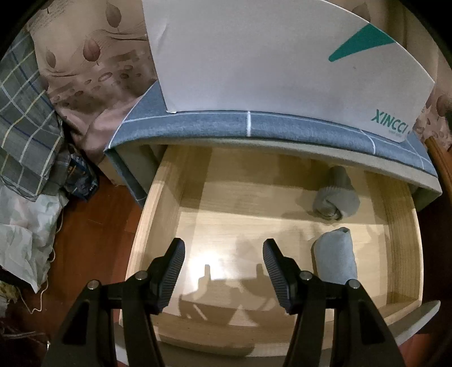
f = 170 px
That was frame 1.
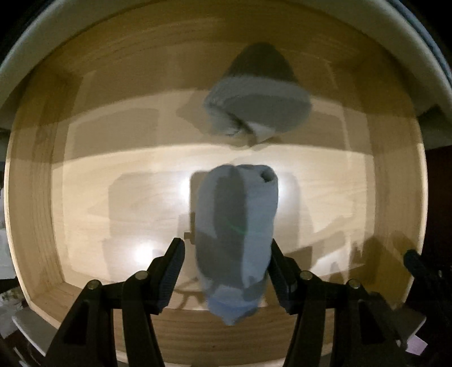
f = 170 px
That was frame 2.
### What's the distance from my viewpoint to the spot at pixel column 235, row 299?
Around 9.3 cm.

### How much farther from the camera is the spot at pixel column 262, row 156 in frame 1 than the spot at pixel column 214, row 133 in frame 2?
16.1 cm.

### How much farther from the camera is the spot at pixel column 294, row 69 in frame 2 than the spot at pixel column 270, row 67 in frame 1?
4.2 cm.

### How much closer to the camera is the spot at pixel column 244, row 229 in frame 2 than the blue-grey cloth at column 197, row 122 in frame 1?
4.3 cm.

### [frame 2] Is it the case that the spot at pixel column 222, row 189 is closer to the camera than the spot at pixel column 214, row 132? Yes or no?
Yes.

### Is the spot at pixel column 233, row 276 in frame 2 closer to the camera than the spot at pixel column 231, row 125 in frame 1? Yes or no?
Yes.

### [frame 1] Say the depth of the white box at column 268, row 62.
Around 10.4 cm.

